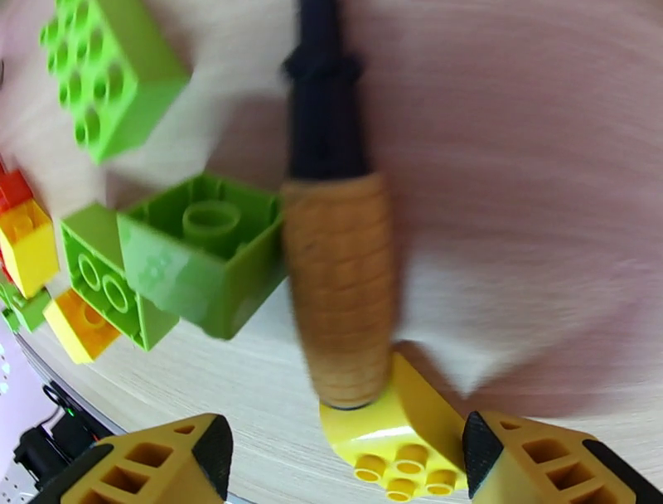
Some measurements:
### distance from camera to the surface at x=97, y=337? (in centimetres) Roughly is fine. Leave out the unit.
12

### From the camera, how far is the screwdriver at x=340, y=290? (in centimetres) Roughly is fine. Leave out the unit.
6

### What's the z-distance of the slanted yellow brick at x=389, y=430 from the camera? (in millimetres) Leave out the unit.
82

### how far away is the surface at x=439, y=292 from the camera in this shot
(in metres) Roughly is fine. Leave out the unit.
0.08

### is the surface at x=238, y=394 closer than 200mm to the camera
Yes

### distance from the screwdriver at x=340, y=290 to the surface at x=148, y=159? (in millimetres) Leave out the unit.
75

